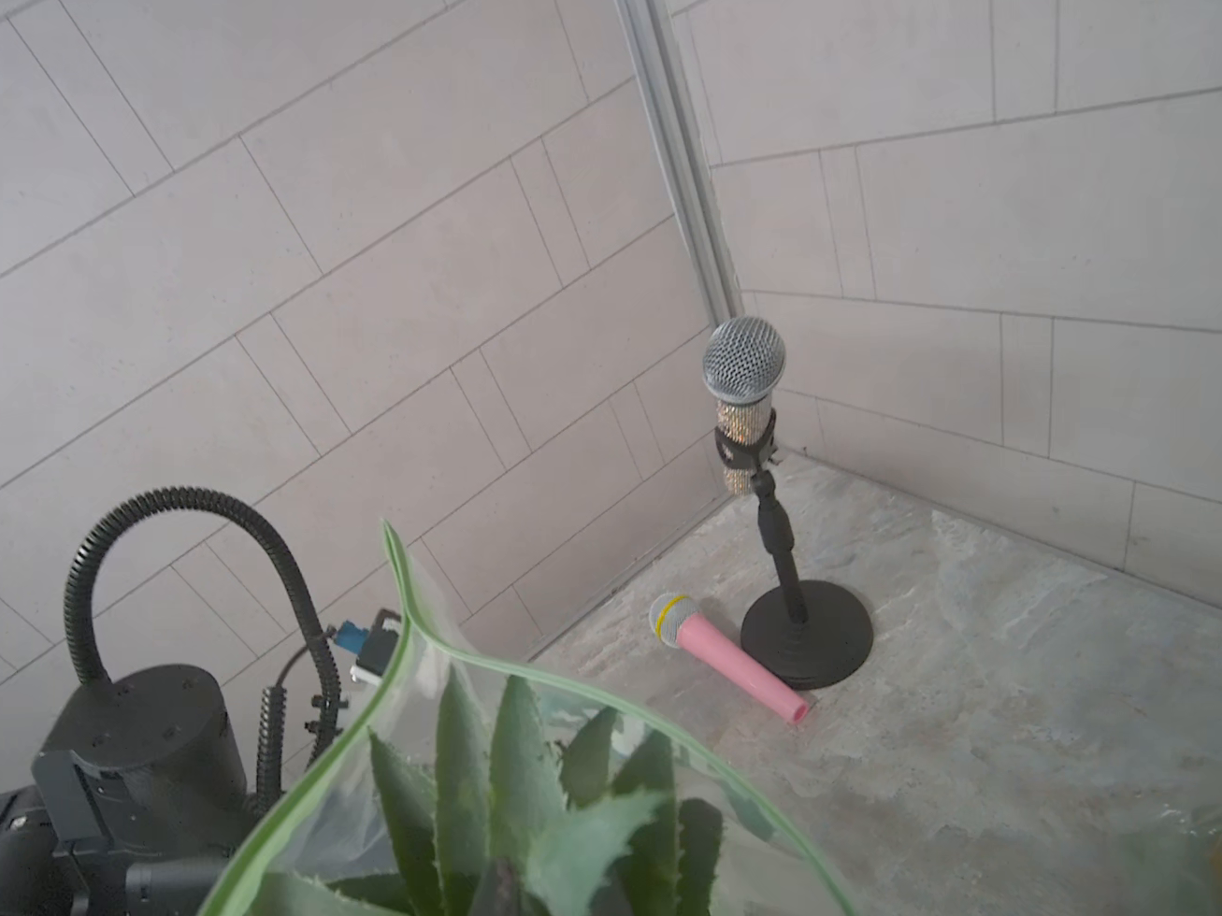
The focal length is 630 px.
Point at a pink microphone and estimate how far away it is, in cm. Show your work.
Pixel: (680, 623)
Endpoints: (655, 601), (792, 722)
Size in pixels = sqrt((792 - 655)^2 + (722 - 601)^2) = 183 px
Physical size ≈ 16.6 cm
Depth = focal length * physical size / size in pixels = 630 * 16.6 / 183 = 57.1 cm
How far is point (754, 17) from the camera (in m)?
0.514
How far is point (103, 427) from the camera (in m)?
0.560
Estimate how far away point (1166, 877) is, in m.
0.369
